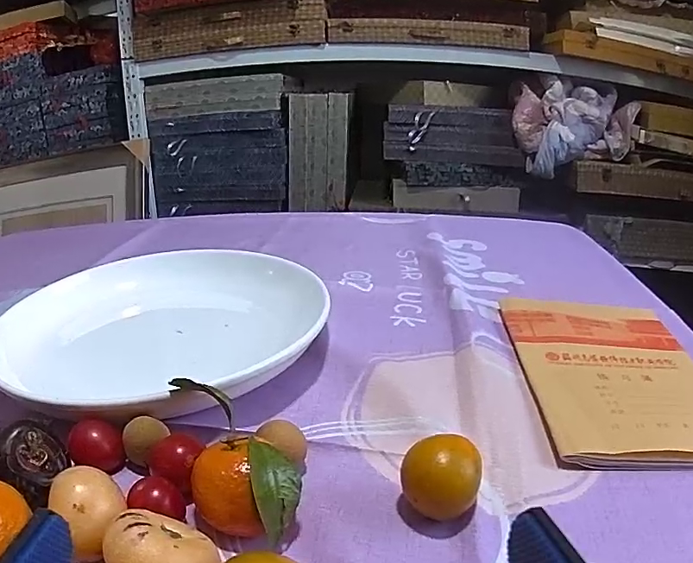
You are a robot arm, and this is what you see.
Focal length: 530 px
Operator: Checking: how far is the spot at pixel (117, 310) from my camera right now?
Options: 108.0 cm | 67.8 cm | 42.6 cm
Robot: 42.6 cm
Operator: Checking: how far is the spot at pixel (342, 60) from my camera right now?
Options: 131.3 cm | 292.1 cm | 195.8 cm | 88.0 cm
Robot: 131.3 cm
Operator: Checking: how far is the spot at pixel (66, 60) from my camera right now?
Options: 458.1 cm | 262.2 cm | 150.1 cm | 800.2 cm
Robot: 150.1 cm
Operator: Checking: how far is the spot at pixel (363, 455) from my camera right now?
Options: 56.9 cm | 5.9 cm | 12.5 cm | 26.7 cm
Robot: 26.7 cm
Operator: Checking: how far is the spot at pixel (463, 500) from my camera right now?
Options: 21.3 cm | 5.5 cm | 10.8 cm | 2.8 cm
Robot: 21.3 cm
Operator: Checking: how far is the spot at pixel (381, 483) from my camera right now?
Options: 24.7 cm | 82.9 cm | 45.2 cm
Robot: 24.7 cm
